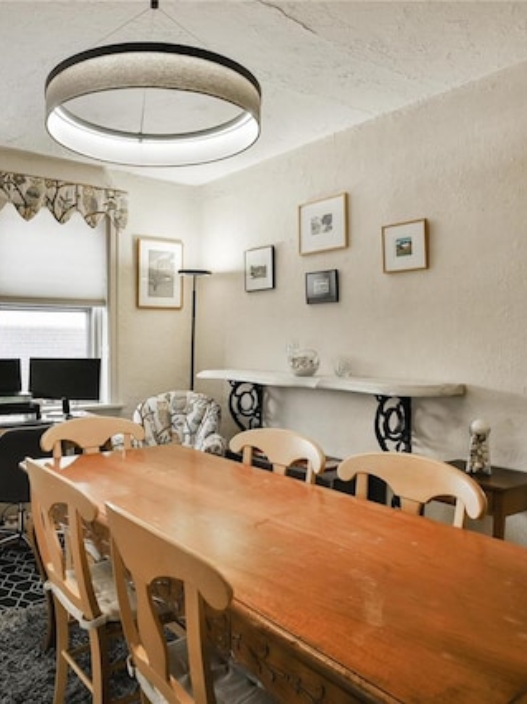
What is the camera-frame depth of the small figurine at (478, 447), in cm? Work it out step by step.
Edge pixels: (481, 419), (476, 474)
Real size across the view ≈ 25.2 cm
Size in pixels = √((481 − 476)² + (474 − 419)²) = 55 px
Focal length ≈ 570 px
Distance = focal length × real size ÷ size in pixels = 570 × 25.2 ÷ 55 = 261.2 cm
